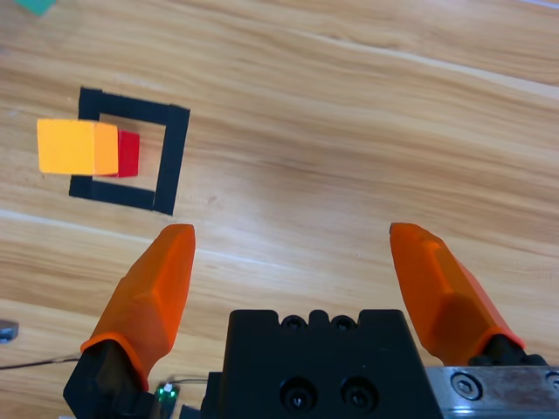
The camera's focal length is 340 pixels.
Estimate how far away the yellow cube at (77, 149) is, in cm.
23.5
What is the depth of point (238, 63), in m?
0.310
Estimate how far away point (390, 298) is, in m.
0.347
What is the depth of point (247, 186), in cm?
32.8
